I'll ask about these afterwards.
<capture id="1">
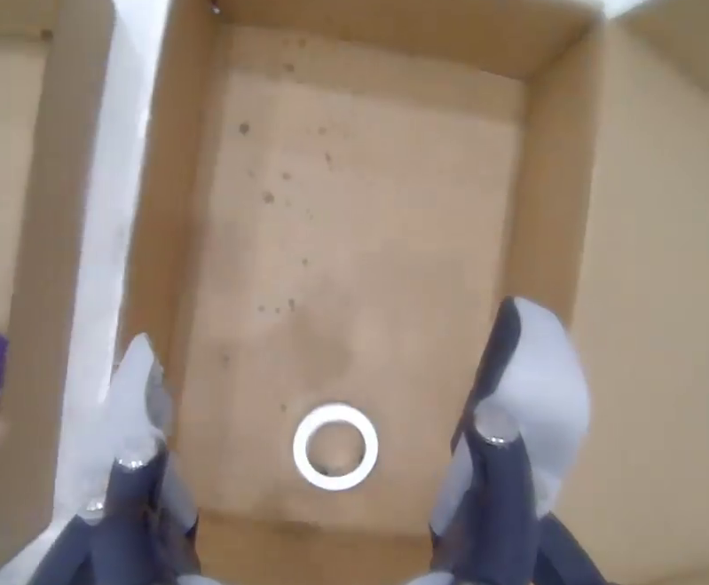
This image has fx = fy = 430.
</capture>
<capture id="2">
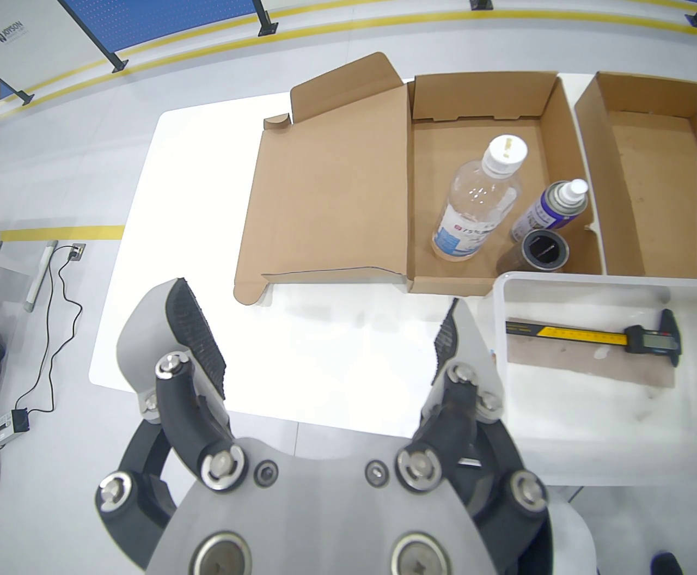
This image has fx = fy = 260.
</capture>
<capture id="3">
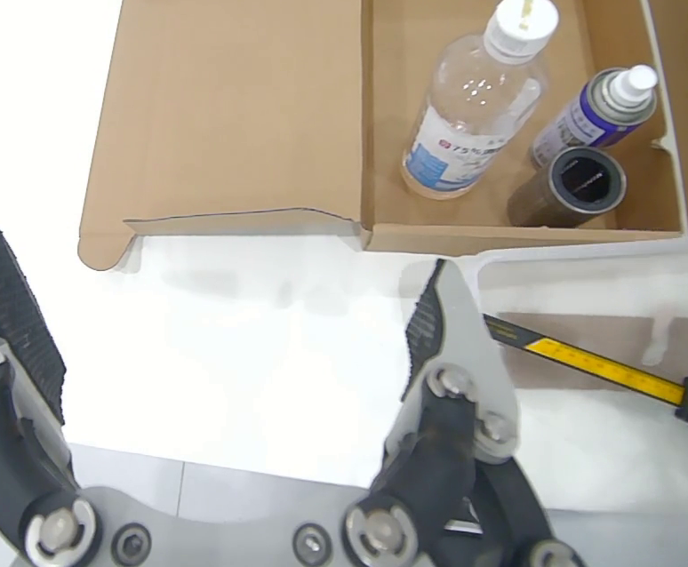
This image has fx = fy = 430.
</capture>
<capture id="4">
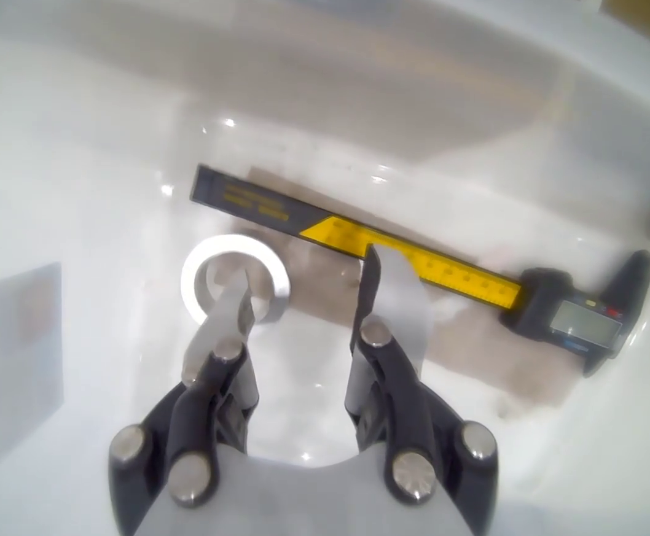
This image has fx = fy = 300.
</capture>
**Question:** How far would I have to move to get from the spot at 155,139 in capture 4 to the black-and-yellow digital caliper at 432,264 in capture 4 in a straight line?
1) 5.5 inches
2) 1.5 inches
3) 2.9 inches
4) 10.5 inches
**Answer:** 1

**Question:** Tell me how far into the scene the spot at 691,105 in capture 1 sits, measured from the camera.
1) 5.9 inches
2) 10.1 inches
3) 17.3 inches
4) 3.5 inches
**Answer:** 2

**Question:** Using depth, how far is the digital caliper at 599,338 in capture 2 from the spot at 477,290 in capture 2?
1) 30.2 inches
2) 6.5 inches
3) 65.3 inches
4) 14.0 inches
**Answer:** 2

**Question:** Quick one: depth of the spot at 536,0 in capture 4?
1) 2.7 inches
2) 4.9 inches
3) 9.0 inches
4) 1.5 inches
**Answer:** 2

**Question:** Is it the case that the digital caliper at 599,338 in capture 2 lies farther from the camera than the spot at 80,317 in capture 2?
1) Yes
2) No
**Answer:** 2

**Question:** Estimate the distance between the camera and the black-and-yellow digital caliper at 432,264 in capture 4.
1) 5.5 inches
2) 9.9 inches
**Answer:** 1

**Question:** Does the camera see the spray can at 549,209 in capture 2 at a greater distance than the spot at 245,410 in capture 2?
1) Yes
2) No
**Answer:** 2

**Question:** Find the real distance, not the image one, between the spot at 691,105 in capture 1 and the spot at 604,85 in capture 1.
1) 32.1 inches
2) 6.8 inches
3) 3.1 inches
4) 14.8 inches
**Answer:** 3

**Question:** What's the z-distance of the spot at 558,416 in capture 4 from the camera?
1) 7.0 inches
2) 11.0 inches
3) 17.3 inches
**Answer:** 1

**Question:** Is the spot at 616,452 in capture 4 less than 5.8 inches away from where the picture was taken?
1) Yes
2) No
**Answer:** 2

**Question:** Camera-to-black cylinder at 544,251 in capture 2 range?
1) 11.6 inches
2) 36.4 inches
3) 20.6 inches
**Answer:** 1

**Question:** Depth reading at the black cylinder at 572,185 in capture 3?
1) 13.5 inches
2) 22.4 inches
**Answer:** 1

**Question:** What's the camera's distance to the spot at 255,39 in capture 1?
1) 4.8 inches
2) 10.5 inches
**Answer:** 2

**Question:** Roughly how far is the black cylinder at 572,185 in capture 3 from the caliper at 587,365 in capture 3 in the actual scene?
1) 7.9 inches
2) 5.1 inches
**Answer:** 2

